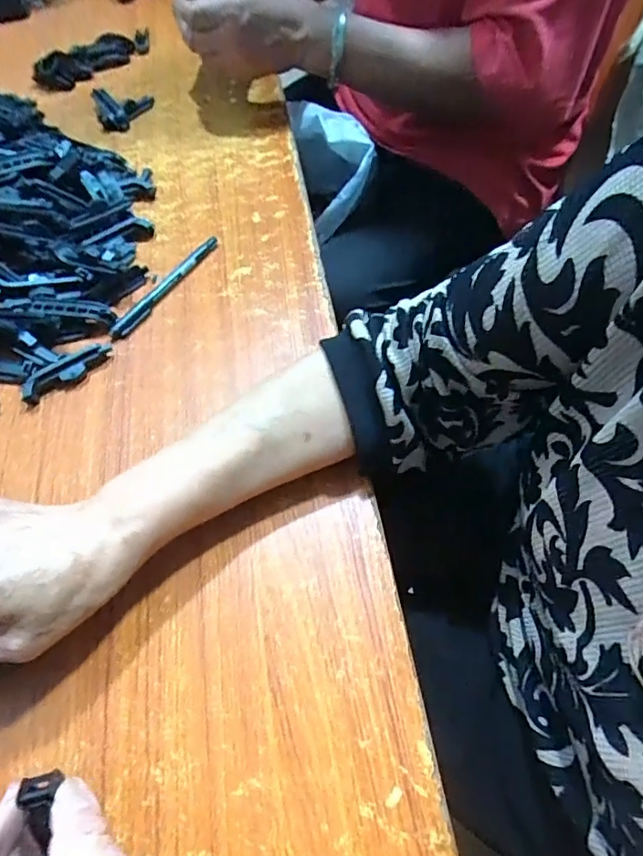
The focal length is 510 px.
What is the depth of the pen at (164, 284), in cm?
45.7
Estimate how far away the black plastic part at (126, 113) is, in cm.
59.5
